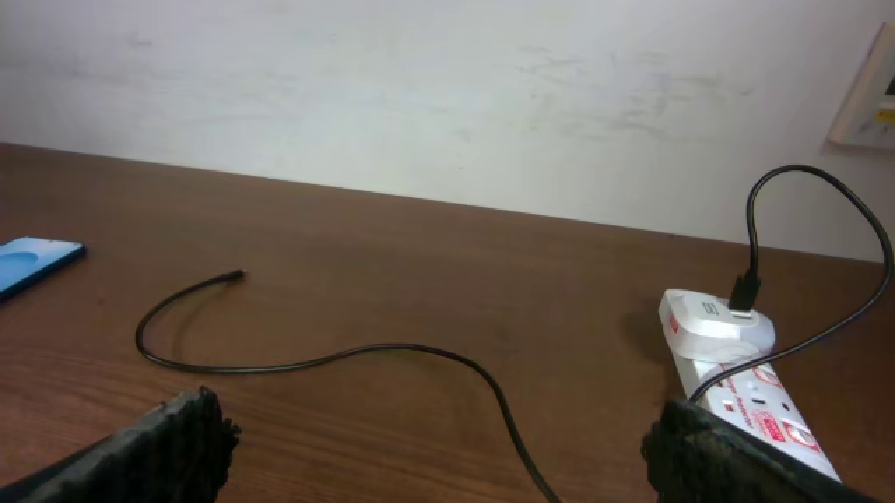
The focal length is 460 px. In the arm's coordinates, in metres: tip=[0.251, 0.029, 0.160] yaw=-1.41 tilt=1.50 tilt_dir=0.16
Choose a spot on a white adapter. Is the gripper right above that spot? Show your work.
White adapter: pixel (719, 337)
Where the gripper would land: below the image
Error right in the image ≈ 0.205 m
Error up in the image ≈ 0.192 m
Image right, in the arm's axes = (cos(yaw), sin(yaw)) = (cos(-1.41), sin(-1.41)) = (0.160, -0.987)
Image up, in the arm's axes = (-sin(yaw), cos(yaw)) = (0.987, 0.160)
Move = error right × image right + error up × image up = 0.205 × (0.160, -0.987) + 0.192 × (0.987, 0.160) = (0.222, -0.172) m
Target = tip + move = (0.251, 0.029) + (0.222, -0.172) = (0.473, -0.143) m
Distance to move = √(0.222² + (-0.172)²) = 0.281 m
Lined up (within 0.02 m)? 0.281 ≥ 0.02, so no
